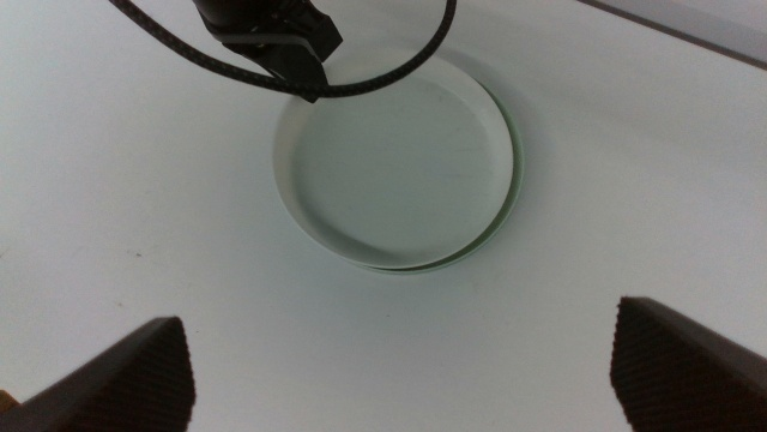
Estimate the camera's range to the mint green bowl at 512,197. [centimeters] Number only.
41.9
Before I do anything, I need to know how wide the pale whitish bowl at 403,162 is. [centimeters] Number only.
19.0
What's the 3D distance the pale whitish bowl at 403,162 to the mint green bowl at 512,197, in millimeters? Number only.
91
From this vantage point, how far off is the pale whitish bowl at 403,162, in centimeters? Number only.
44.3
